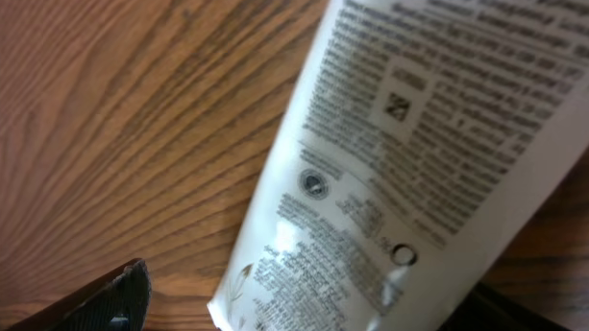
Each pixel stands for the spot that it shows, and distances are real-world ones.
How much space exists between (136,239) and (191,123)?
0.264 ft

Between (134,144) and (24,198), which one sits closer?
(134,144)

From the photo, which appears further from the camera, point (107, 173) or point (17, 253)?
point (17, 253)

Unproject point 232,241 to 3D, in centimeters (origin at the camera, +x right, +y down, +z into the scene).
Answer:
(-2.7, 3.3, 13.5)

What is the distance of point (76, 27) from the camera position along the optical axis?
14.9 cm

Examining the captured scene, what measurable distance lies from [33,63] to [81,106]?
0.047m

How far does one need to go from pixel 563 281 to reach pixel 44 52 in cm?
24.4

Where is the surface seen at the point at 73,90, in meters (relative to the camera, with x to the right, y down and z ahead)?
(-0.118, -0.040, 0.162)

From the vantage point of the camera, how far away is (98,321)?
70 mm

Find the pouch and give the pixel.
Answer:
(414,154)

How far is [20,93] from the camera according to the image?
18.7cm

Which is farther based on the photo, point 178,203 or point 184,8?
point 178,203

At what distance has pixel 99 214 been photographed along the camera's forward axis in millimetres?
178

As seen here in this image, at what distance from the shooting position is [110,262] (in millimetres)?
185

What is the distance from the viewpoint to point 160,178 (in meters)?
0.147

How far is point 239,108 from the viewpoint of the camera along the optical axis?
0.118 meters

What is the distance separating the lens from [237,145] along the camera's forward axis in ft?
0.400
